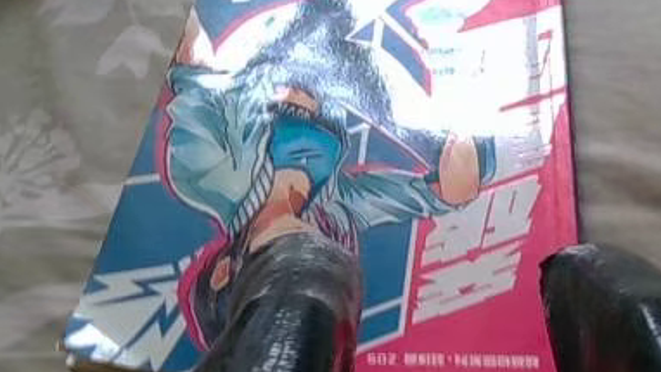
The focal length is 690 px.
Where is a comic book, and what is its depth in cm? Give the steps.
Pixel: (364, 92)
Edges: (141, 146), (572, 160)
Span in the image = √((572 - 141)² + (160 - 146)²) = 431 px
Actual span ≈ 15.2 cm
Depth = focal length · actual span / span in the image = 690 · 15.2 / 431 = 24.3 cm
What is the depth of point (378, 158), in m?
0.245
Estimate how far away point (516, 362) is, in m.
0.198
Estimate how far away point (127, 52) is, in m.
0.285
